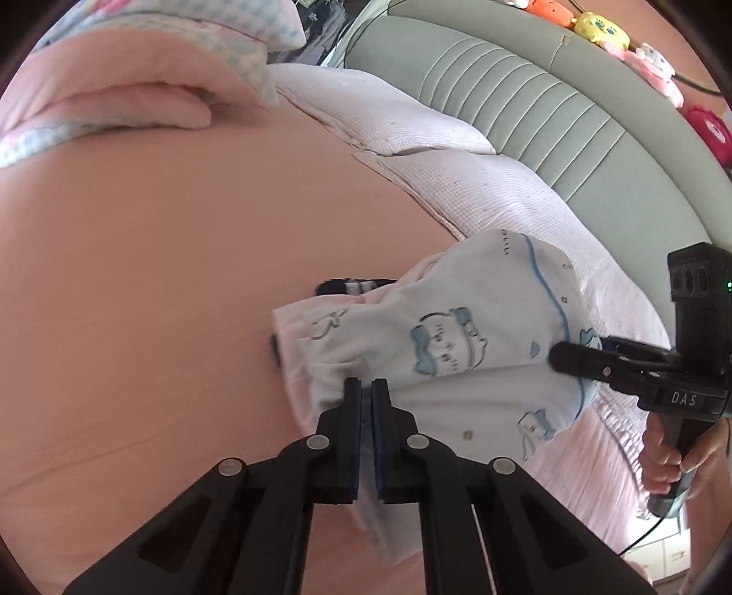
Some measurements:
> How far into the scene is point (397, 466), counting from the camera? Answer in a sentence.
Point (397, 466) sits about 6.9 centimeters away.
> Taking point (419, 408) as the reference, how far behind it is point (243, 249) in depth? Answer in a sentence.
My estimate is 6.9 centimeters.
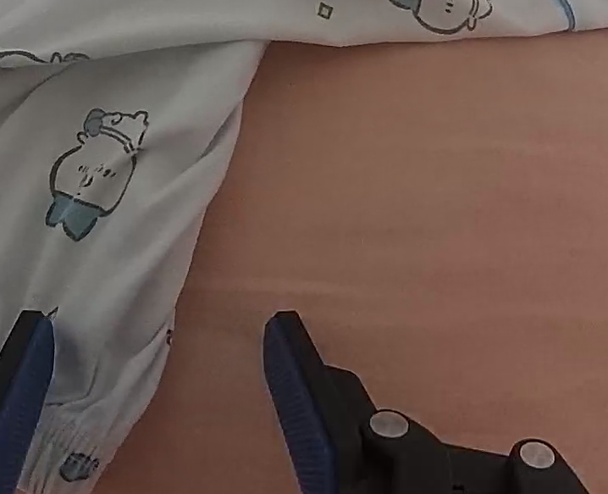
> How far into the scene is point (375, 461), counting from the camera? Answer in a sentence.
Point (375, 461) sits about 7.9 centimeters away.
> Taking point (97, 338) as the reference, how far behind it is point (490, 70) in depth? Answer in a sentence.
My estimate is 2.6 centimeters.
